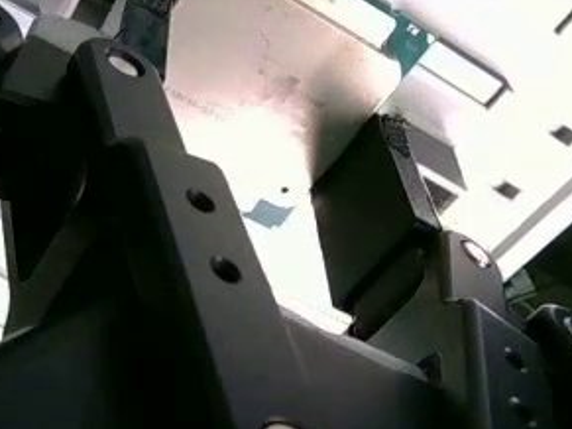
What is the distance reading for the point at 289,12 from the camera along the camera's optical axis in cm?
14.0

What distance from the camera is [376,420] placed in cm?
9.0

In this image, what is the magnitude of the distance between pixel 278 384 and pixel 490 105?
31.5cm

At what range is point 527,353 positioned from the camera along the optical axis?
4.29 inches

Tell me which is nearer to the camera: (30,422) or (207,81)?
(30,422)

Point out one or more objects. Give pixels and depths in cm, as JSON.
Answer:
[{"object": "cpu", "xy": [266, 77], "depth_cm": 14.7}]

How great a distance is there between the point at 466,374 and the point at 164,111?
2.06 inches

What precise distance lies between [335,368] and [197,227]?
24mm

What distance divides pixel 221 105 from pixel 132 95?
1.77 inches

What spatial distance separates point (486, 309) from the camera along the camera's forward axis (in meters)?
0.112

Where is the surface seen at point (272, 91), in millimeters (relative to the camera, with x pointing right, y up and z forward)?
(-3, 23, 149)

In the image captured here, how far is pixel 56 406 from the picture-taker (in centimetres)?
6.8

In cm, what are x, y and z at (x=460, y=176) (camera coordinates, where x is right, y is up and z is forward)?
(8.0, 1.8, 37.2)

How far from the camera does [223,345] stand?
7.3 centimetres

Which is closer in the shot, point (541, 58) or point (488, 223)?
point (541, 58)

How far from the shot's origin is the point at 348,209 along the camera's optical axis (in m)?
0.153

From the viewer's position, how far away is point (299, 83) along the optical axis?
0.148m

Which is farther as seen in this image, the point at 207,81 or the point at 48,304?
the point at 207,81
